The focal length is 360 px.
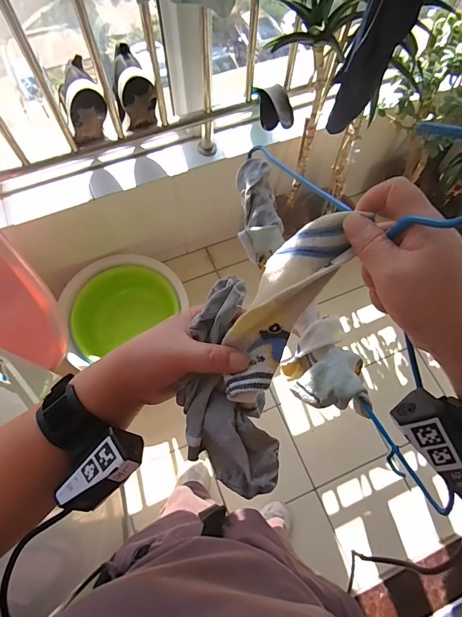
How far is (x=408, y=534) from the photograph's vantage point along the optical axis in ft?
4.007

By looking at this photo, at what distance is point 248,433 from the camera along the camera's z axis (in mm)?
266

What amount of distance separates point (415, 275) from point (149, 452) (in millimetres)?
1256

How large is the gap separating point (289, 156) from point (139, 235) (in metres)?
0.626

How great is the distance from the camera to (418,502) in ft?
4.100

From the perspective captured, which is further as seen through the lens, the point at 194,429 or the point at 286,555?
the point at 286,555

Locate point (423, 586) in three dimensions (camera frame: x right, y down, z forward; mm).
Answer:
(616, 888, 1146)

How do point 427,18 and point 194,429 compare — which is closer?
point 194,429

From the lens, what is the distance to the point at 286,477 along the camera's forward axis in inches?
50.32

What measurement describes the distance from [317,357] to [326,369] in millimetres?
19

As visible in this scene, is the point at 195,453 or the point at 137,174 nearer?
the point at 195,453

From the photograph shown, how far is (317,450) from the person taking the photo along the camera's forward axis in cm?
129.9

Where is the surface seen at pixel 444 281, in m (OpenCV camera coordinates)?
(0.119, -0.015, 0.199)

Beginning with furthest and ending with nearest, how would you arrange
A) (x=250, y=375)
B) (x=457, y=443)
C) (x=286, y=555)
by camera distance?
(x=286, y=555) > (x=250, y=375) > (x=457, y=443)

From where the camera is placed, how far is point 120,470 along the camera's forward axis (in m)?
0.259

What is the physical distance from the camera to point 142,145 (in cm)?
113.6

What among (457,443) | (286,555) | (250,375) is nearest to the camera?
(457,443)

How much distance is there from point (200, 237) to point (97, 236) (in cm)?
41.1

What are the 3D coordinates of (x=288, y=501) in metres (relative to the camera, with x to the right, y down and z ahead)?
(0.196, 0.660, 1.224)

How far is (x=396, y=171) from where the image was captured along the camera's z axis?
4.945ft

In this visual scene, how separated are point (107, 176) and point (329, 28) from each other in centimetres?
72.4

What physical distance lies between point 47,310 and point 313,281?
0.997 meters

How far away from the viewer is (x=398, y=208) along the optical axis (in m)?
0.231
